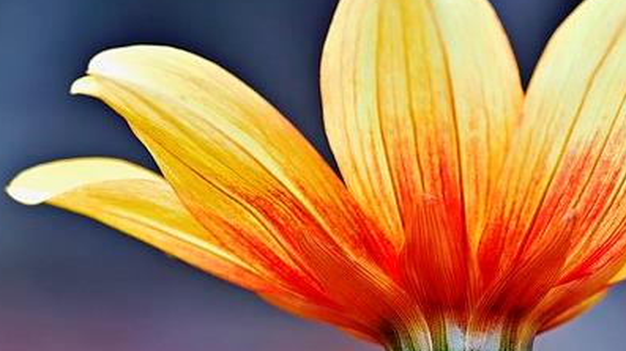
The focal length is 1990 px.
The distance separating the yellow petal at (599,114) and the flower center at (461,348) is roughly 2.8 cm.
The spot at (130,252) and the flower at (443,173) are 8.3 cm apart.
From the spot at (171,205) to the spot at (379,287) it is 2.5 cm.
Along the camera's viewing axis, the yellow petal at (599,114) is 19.6 cm out.
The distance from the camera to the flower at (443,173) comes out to 19.6 cm.
